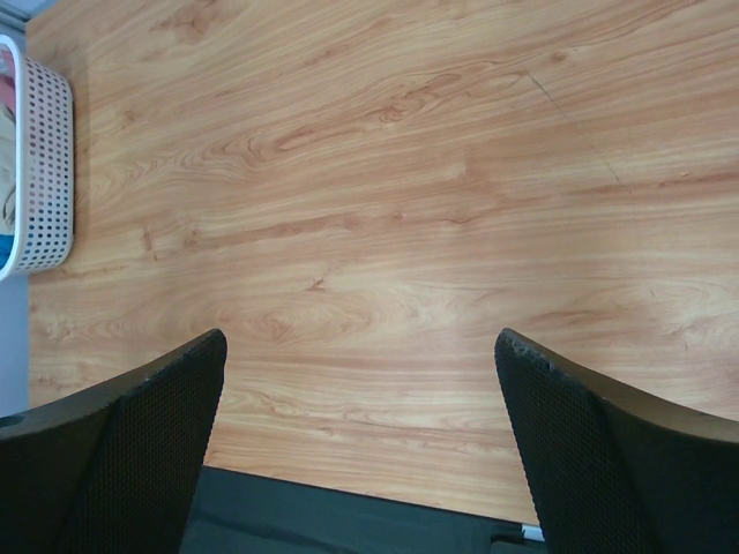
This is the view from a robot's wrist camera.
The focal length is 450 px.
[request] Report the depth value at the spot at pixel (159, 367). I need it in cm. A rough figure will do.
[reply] 10 centimetres.
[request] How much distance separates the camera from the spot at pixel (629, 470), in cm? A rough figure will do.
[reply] 7 centimetres, roughly.
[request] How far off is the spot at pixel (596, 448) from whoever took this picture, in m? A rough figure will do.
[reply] Its depth is about 0.08 metres.
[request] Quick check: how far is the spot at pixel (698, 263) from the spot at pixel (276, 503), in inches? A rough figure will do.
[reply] It's about 17 inches.
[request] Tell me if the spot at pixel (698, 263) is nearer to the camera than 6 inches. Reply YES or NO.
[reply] NO
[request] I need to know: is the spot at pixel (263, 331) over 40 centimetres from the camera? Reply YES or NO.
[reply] YES
